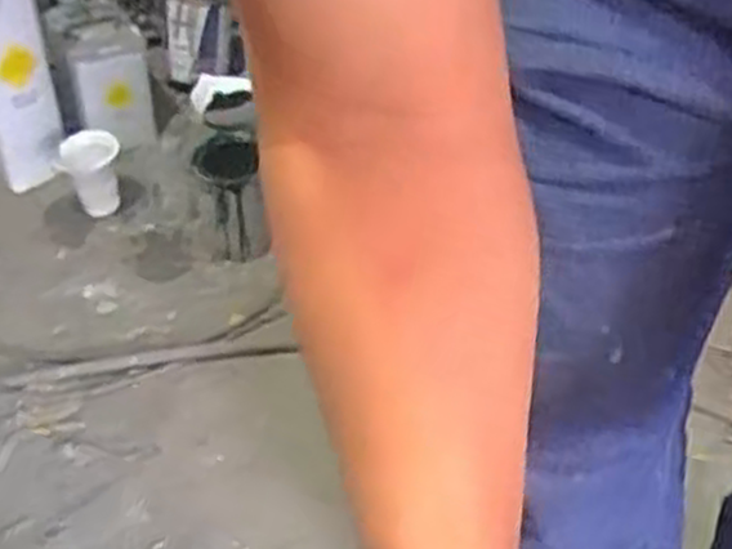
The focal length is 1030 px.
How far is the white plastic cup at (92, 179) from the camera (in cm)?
144.0
